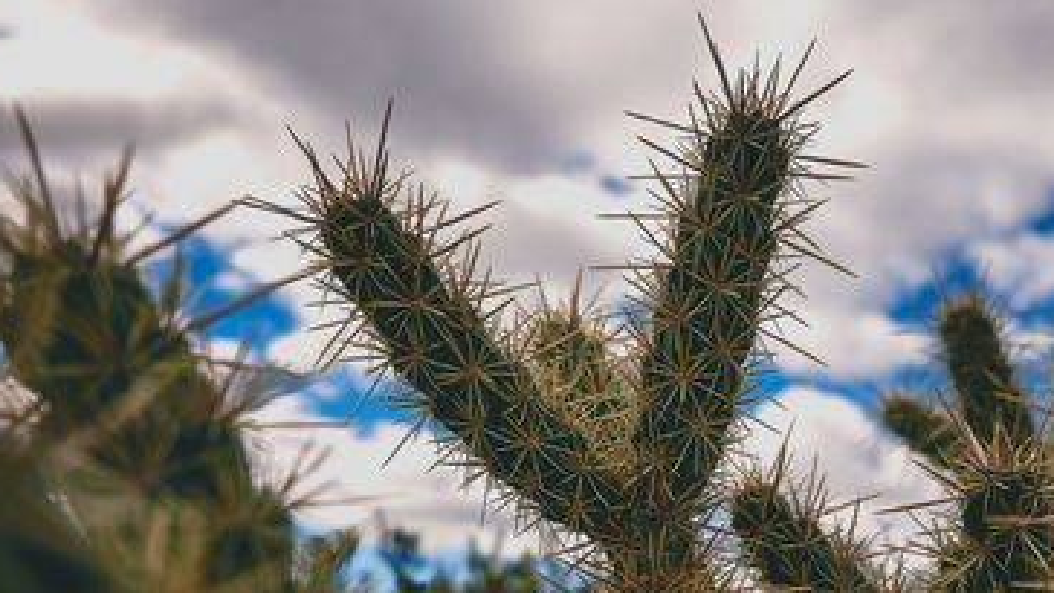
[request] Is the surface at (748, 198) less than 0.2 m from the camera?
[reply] No
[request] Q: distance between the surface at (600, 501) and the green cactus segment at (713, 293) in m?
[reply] 0.079 m
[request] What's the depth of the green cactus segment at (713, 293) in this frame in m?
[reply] 0.340 m
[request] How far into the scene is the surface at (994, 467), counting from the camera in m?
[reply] 0.362 m
